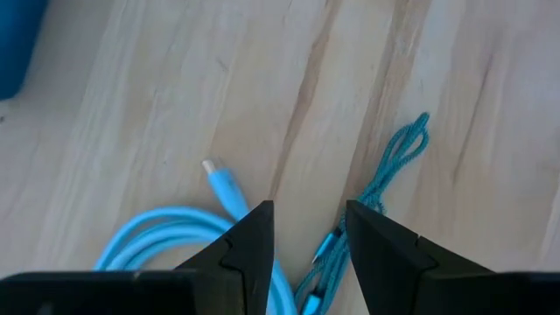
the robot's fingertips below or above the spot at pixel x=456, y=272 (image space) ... Above.
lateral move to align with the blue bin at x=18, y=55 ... Left: 18 cm.
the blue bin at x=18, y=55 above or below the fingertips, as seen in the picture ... Above.
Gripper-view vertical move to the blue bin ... Up.
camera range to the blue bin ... 18 cm.
